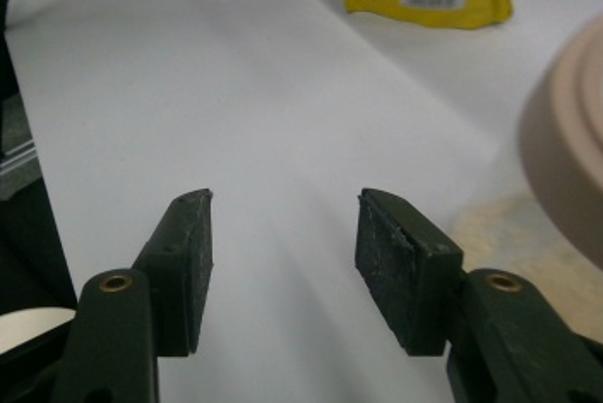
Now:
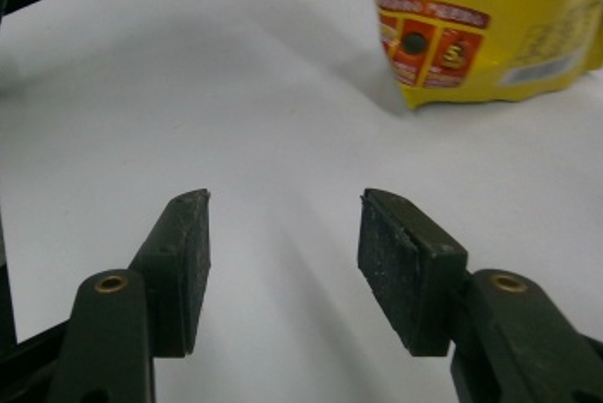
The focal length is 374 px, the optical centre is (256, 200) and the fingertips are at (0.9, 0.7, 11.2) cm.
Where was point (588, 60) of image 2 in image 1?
[492, 6]
